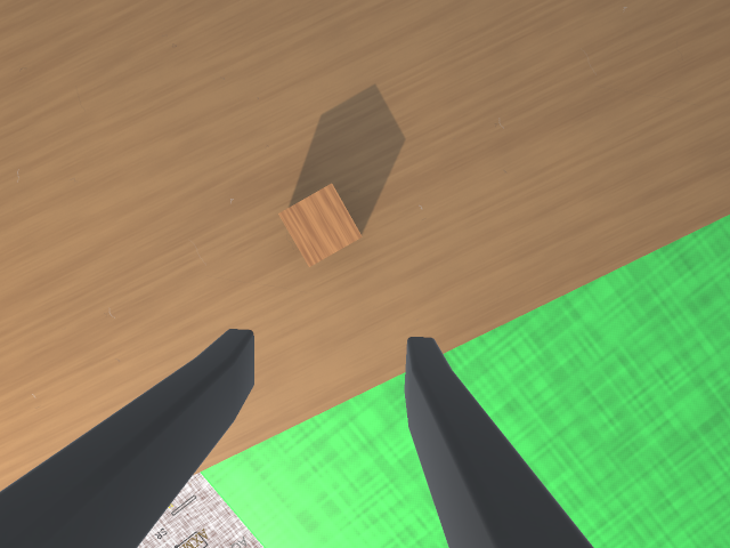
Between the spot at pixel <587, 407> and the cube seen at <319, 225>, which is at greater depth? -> the spot at pixel <587, 407>
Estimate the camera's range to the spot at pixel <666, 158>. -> about 333 mm
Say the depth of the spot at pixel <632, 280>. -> about 340 mm
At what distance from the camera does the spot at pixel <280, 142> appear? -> about 324 mm
